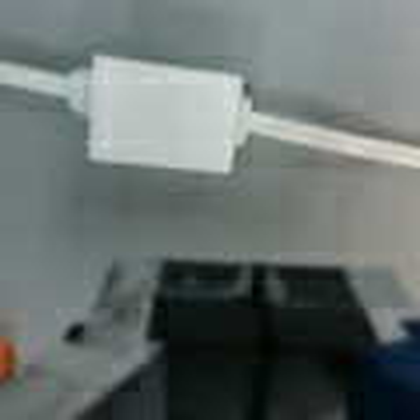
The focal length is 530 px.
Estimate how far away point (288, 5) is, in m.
0.17
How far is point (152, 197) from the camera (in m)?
0.20
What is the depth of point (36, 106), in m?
0.18
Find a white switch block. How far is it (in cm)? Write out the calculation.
Location: (155, 117)
Edge pixels: (93, 108), (239, 121)
Size in the image = sqrt((239 - 93)^2 + (121 - 108)^2) = 147 px
Real size: about 4.3 cm
Distance = focal length * real size / size in the image = 530 * 4.3 / 147 = 15.5 cm
